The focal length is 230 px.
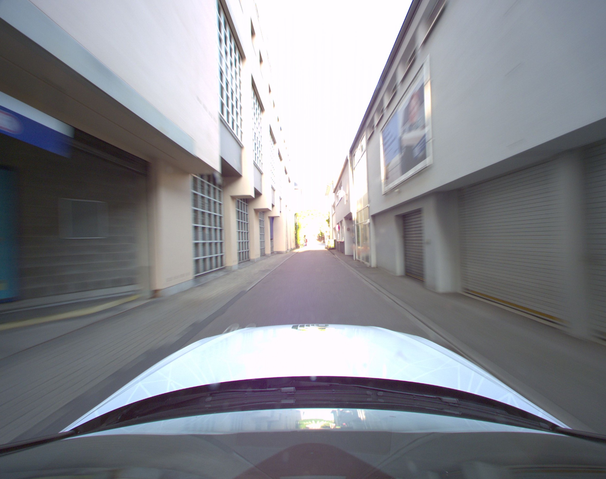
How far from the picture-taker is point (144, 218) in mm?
5843

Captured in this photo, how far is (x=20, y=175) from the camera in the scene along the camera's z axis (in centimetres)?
454

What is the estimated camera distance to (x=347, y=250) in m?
20.3

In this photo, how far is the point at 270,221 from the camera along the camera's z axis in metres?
23.5

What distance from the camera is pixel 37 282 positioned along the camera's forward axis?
15.3 ft

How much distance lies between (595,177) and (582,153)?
0.37m

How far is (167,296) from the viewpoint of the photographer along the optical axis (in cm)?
603

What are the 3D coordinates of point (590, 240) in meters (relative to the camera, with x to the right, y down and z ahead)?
(3.88, 0.04, 3.11)

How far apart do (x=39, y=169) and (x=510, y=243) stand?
9692 millimetres

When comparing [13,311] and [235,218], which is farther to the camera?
[235,218]

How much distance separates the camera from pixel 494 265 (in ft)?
15.8

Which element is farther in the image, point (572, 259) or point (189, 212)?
point (189, 212)

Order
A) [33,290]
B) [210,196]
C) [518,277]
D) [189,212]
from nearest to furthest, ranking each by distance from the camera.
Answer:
[518,277]
[33,290]
[189,212]
[210,196]

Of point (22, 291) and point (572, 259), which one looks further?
point (22, 291)

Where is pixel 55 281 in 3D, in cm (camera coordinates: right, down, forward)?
(-538, 91, 484)

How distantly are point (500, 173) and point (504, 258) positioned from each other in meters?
1.66

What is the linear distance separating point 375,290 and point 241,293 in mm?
4014

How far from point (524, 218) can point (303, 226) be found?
36.8m

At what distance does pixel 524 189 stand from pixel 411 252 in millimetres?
4531

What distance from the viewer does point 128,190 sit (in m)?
5.73

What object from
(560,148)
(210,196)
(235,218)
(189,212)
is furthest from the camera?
(235,218)

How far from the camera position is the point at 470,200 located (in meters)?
5.54

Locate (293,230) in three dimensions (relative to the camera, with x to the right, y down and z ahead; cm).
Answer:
(-221, -112, 3591)
